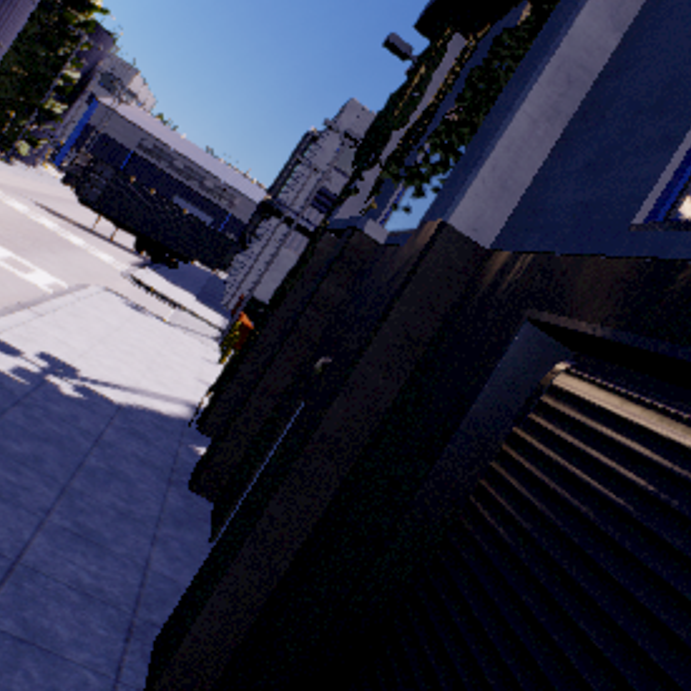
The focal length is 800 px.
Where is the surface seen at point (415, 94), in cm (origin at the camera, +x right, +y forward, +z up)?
(156, 1681, 526)

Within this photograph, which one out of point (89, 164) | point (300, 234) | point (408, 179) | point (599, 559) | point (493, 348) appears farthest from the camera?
point (300, 234)

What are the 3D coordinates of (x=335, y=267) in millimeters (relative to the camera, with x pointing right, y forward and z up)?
(-86, 13072, 1256)

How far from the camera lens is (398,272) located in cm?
759

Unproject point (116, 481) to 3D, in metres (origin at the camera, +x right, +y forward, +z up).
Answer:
(-3.14, 11.88, -1.92)

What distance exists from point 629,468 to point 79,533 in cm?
743

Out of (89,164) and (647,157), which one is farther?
(89,164)

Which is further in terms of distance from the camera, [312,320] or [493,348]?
[312,320]

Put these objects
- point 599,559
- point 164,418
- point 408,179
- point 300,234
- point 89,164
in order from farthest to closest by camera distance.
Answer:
point 300,234 > point 89,164 > point 164,418 > point 408,179 > point 599,559

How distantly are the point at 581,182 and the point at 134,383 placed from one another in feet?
45.1

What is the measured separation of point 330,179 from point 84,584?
41918 mm

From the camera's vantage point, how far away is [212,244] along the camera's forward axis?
53820mm

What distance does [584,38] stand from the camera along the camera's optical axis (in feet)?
23.2

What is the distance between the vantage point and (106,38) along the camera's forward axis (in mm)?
66696

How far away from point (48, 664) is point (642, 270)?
5.77 m

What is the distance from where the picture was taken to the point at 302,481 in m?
7.27

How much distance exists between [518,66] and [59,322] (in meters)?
14.3

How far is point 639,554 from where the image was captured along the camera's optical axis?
3419 mm

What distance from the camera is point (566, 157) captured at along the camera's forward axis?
662 centimetres

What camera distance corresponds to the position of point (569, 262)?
17.4 feet

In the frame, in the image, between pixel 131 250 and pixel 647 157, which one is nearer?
pixel 647 157

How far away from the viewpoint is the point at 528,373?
5.27m

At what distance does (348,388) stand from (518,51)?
154 inches
